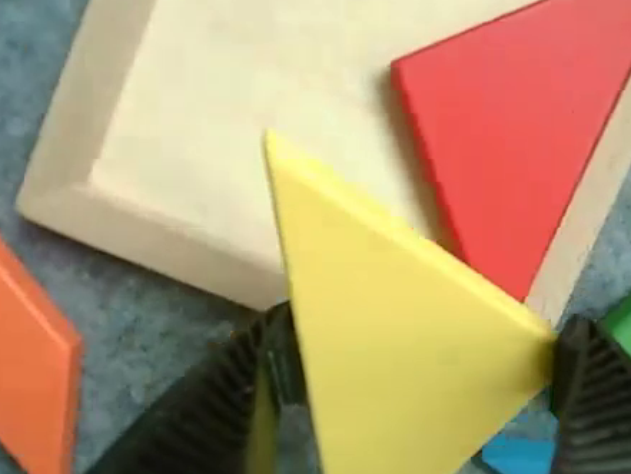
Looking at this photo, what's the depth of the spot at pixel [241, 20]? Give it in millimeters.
141
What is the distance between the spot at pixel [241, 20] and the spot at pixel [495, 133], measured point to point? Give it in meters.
0.061
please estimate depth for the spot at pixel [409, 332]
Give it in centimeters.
10.7
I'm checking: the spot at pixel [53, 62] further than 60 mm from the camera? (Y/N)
Y
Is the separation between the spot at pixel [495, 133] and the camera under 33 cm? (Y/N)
Y
